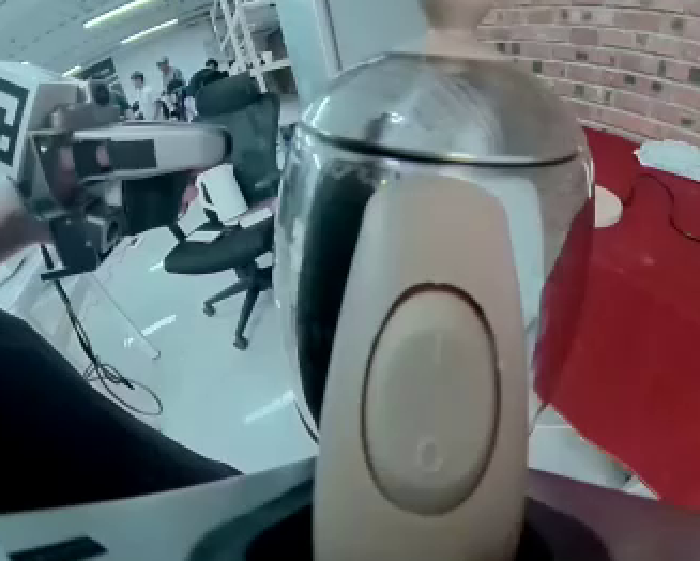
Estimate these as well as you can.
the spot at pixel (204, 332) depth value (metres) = 1.646
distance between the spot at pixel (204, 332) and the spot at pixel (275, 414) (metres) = 0.693
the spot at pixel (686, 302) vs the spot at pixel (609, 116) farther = spot at pixel (609, 116)
